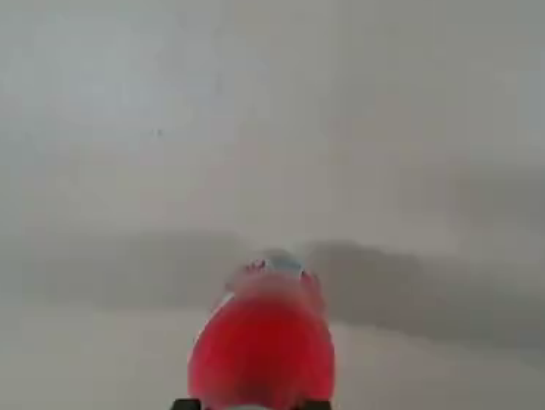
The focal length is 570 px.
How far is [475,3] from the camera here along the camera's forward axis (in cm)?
34.2

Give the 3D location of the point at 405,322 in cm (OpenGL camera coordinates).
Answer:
(8.8, -7.8, -37.2)

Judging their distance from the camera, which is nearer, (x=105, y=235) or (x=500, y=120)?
(x=500, y=120)

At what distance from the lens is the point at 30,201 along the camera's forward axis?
1.288 feet

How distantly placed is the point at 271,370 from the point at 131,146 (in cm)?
24.5

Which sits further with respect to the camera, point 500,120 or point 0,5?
point 0,5

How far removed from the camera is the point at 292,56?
359 mm

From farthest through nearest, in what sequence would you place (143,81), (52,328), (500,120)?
1. (52,328)
2. (143,81)
3. (500,120)

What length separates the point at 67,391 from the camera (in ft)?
1.342

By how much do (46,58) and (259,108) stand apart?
0.469ft

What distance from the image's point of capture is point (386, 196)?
1.190ft

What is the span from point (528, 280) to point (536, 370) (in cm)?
6.2

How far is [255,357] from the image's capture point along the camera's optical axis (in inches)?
6.85

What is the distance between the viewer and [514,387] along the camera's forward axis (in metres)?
0.369

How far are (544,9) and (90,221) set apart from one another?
0.313 m

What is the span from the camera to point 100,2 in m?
0.369

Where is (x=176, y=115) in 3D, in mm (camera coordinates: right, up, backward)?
(-62, 57, -373)

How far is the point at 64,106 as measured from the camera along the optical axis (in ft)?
1.250

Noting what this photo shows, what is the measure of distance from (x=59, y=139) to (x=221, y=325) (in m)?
0.243

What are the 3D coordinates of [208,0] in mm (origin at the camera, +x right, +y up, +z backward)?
(-39, 125, -361)

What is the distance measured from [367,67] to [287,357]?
0.745ft

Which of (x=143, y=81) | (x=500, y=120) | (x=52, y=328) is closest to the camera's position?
(x=500, y=120)

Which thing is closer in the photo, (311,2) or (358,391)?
(311,2)
